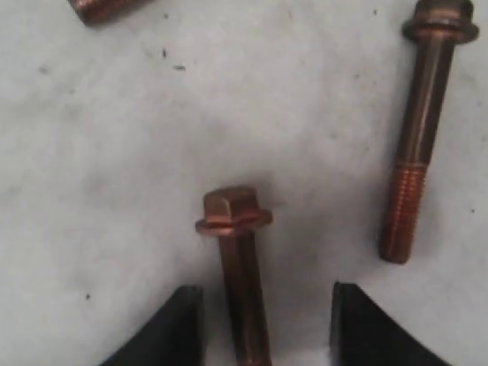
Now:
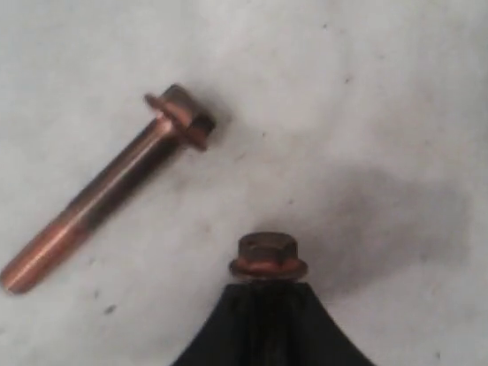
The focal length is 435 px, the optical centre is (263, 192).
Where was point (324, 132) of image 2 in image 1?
out of view
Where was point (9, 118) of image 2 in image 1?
out of view
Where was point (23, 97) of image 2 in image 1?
out of view
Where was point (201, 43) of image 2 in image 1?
out of view
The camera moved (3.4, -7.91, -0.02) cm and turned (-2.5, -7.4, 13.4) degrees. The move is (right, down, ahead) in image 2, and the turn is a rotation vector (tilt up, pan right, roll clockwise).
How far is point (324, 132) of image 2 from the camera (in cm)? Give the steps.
In image 1: out of view, so can't triangulate
Estimated depth ≈ 11.8 cm
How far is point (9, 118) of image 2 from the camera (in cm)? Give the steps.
In image 1: out of view, so can't triangulate
Estimated depth ≈ 10.8 cm
